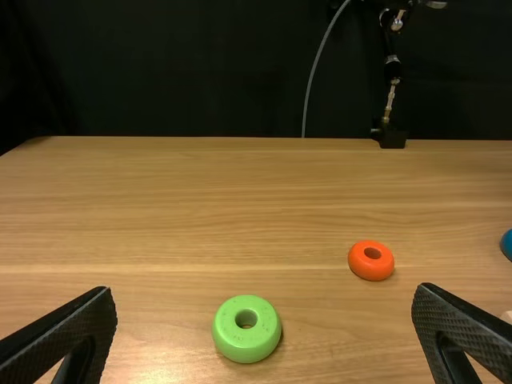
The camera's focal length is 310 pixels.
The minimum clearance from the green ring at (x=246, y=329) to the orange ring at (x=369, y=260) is 4 in.
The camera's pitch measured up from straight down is 59 degrees.
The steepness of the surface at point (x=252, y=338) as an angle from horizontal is 4 degrees.
